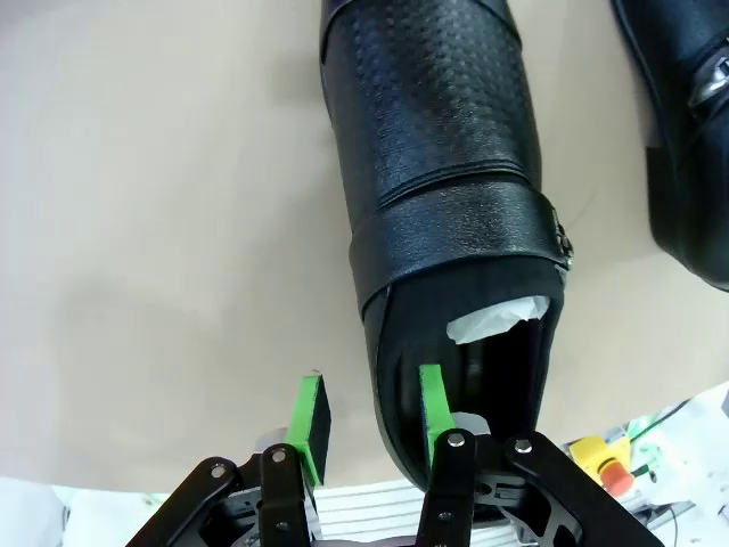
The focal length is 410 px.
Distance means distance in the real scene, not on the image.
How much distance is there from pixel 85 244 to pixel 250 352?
110 millimetres

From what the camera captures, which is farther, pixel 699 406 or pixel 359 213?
pixel 699 406

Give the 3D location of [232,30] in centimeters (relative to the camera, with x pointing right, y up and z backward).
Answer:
(-6.0, 11.4, -15.8)

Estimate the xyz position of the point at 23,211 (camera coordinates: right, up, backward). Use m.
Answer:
(-0.194, 0.039, -0.174)

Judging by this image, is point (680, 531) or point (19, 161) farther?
point (680, 531)

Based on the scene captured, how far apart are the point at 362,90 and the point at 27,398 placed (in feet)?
0.991

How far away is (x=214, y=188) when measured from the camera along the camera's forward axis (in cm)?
18.6

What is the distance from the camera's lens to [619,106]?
18.6 centimetres

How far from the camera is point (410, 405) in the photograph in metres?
0.133

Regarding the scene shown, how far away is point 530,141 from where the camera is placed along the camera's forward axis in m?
0.129

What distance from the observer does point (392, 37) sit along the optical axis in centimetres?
12.4

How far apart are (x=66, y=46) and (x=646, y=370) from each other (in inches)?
17.01

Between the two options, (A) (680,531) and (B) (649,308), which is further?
(A) (680,531)

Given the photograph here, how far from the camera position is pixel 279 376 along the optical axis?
0.753 ft

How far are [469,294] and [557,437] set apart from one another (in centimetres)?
23.3

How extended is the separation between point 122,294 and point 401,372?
16.4 cm

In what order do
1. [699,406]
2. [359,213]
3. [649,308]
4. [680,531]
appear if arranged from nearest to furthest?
1. [359,213]
2. [649,308]
3. [699,406]
4. [680,531]

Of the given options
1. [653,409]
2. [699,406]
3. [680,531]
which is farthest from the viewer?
[680,531]

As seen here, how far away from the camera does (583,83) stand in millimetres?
181

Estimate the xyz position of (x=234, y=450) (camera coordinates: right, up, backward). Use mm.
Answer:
(-87, -113, -249)

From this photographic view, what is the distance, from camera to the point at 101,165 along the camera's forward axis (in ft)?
0.568

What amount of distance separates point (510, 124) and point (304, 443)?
11.7 centimetres

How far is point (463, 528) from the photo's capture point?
0.072 metres
